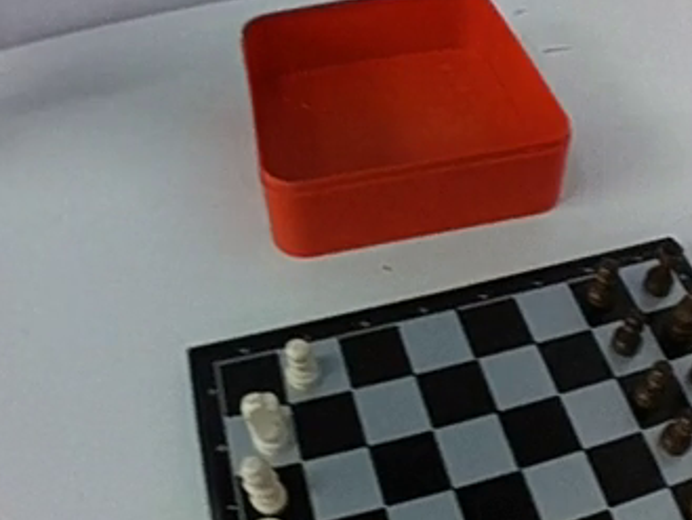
The depth of point (318, 161) is 47.8 cm.
Measured in 3D, the distance from point (451, 390) to point (47, 97) is 41.5 cm.
Point (251, 232) lies at roughly 44.3 cm from the camera.
